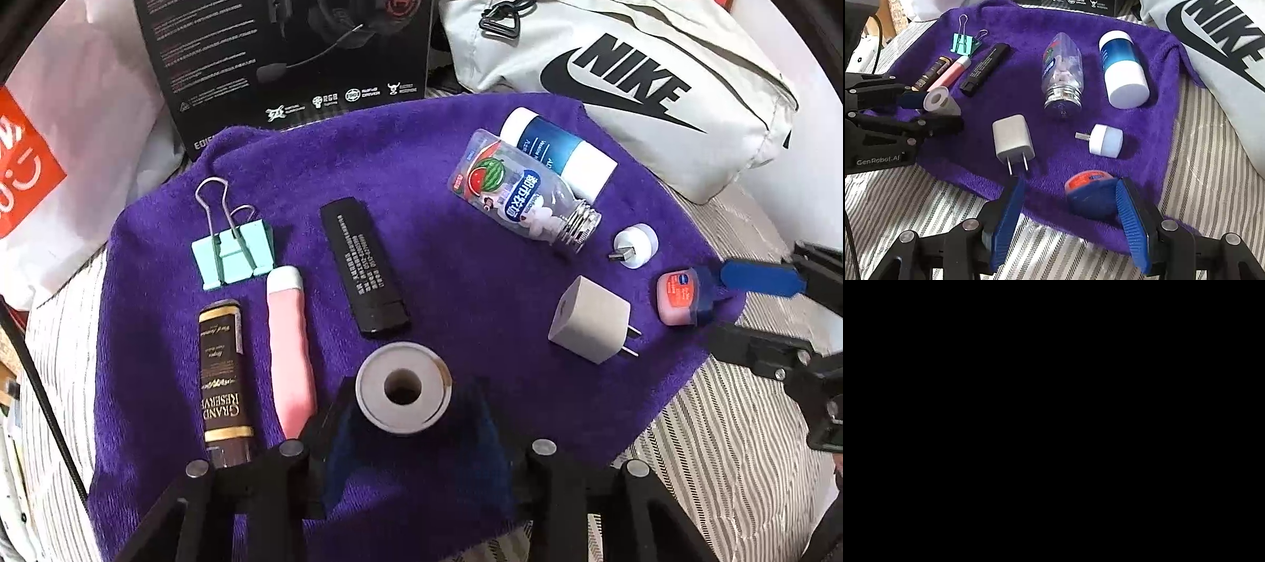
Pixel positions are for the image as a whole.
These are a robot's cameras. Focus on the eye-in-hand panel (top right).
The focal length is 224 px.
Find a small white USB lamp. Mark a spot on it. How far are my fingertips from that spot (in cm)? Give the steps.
Where the fingertips would meet: pixel (1072, 186), depth ≈ 12.9 cm
Small white USB lamp: pixel (1104, 140), depth ≈ 15.9 cm
Ahead = object depth − fingertip depth = 15.9 − 12.9 = 3.0 cm
Right of the fingertips ≈ 2.4 cm
Down from the fingertips ≈ -2.6 cm
Distance = √(ahead² + right² + down²) = √(3.0² + 2.4² + (-2.6)²) = 4.6 cm
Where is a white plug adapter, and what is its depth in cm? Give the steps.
Pixel: (1012, 141)
Edge pixels: (1005, 118), (1017, 163)
Span in pixels = √((1017 − 1005)² + (163 − 118)²) = 47 px
Actual span ≈ 3.6 cm
Distance = focal length × actual span / span in pixels = 224 × 3.6 / 47 = 17.2 cm
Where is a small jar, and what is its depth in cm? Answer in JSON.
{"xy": [1089, 190], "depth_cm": 13.0}
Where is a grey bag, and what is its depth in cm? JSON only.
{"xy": [1247, 41], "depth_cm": 12.7}
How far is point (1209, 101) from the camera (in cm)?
20.3
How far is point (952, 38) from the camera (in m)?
0.278
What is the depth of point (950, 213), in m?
0.159
